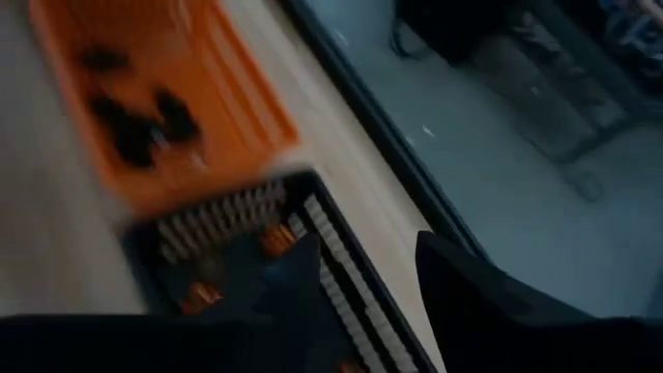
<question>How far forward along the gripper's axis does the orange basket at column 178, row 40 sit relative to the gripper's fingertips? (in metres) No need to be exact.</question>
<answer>0.20 metres</answer>
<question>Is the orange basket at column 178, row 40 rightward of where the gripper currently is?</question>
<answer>nope</answer>
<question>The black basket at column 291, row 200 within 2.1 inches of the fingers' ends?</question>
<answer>nope</answer>
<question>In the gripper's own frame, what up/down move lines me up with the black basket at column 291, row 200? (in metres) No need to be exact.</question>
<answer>0.03 metres down</answer>
